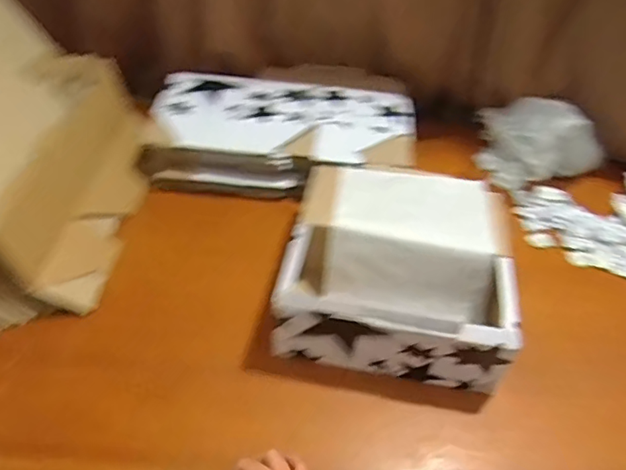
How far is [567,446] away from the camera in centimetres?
62.4

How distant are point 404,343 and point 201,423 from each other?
253mm

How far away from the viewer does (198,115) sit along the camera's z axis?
0.916 metres

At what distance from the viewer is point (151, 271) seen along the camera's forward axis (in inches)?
30.08

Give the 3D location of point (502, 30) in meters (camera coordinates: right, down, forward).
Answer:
(0.421, -0.454, 1.163)

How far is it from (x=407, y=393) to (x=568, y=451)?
0.644ft

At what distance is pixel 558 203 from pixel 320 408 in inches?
23.46

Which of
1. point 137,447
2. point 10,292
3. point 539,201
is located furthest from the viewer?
point 539,201

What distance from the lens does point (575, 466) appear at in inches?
23.93

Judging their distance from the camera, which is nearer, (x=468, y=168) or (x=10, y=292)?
(x=10, y=292)

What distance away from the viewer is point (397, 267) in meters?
0.709

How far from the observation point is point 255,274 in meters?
0.767

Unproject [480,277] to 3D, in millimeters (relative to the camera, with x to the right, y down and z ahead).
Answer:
(221, 56, 695)

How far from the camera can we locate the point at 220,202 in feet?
2.904

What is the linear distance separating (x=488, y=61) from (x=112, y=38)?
2.900 feet

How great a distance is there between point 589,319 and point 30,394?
73.0 centimetres

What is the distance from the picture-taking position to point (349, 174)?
0.815 meters

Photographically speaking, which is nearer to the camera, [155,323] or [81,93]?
[155,323]

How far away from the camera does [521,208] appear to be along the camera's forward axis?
0.937m

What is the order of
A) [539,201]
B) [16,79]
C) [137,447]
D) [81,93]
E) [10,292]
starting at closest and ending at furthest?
1. [137,447]
2. [10,292]
3. [16,79]
4. [81,93]
5. [539,201]

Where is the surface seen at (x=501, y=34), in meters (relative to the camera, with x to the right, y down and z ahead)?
(0.423, -0.449, 1.177)

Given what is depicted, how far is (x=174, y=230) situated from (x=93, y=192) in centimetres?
13.2
